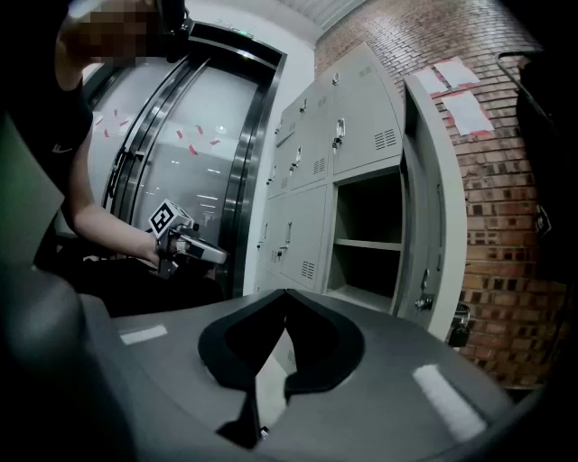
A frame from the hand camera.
> distance from the spot at pixel (265,185) to the spot at pixel (174,194)? Answer in mm. Roughly is fine. Number only.
728
> I want to know how far the spot at pixel (336,106) is from the camera. Answer in mm. Roughly is fine. Number only.
506
> How far is the spot at pixel (219,175) from me, looking through this camera? Answer in mm. Roughly is fine. Number only.
1027
